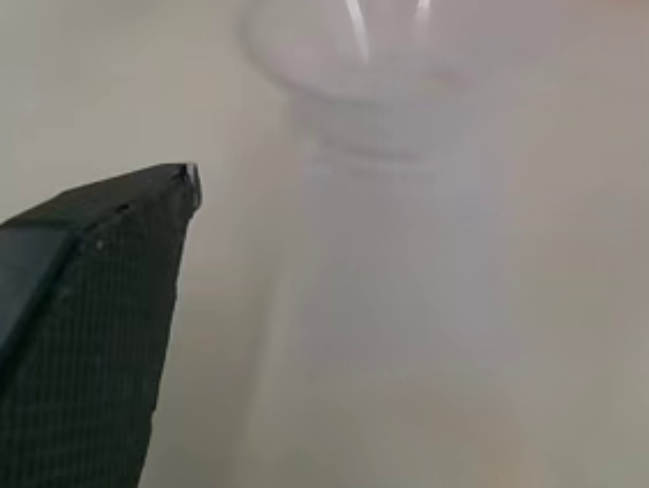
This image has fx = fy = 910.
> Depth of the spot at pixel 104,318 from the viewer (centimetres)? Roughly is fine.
8
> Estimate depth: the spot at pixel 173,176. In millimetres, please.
98
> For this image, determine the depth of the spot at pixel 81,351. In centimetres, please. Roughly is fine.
7
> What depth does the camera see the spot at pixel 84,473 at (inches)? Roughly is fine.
3
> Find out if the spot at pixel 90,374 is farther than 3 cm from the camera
Yes
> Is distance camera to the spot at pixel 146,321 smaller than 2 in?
No
